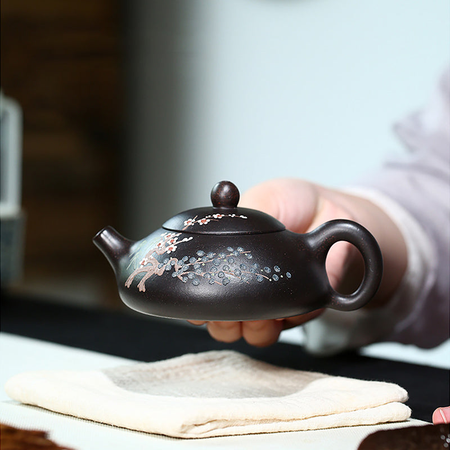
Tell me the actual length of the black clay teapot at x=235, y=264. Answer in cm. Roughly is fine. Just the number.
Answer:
14
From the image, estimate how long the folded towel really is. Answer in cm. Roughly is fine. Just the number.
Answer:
21
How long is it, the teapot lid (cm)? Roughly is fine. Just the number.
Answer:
6
